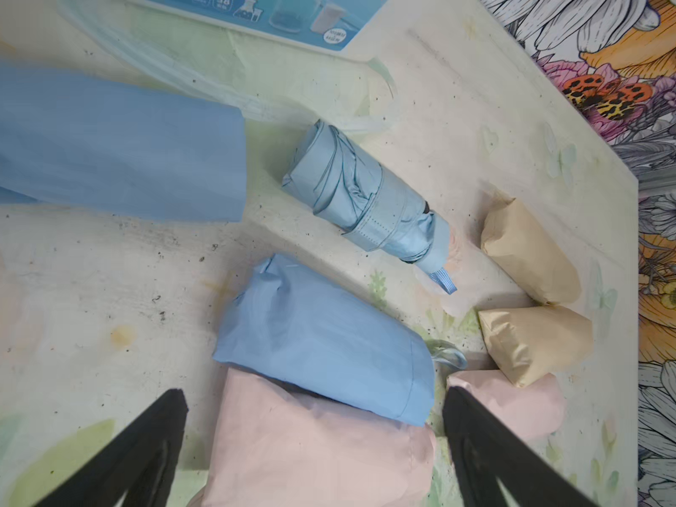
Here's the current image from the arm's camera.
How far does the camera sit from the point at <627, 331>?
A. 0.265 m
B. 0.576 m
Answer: B.
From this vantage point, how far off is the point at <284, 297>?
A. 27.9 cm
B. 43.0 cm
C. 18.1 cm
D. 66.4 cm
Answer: C.
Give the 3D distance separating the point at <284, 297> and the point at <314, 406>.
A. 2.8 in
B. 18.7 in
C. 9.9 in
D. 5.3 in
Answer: A.
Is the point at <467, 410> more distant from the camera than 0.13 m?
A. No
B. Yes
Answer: A.
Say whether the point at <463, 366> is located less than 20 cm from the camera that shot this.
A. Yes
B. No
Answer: B.
